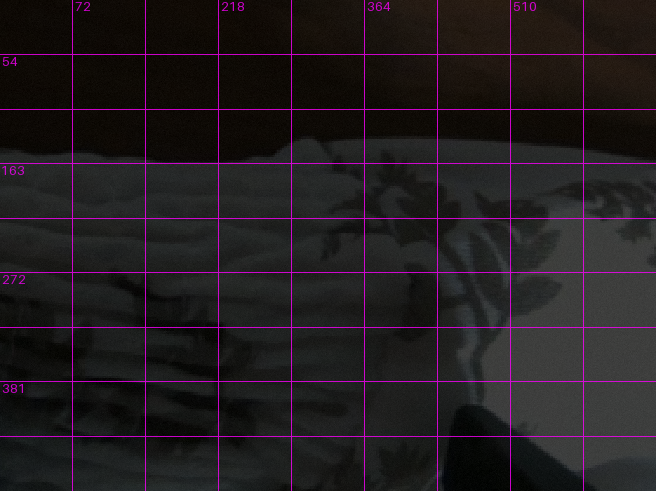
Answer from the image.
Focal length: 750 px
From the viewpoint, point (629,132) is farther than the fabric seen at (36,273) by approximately 0.078 m.
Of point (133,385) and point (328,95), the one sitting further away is point (328,95).
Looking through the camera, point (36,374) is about 0.086 m away.
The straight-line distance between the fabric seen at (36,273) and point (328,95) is 0.058 m.
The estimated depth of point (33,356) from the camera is 0.085 m.
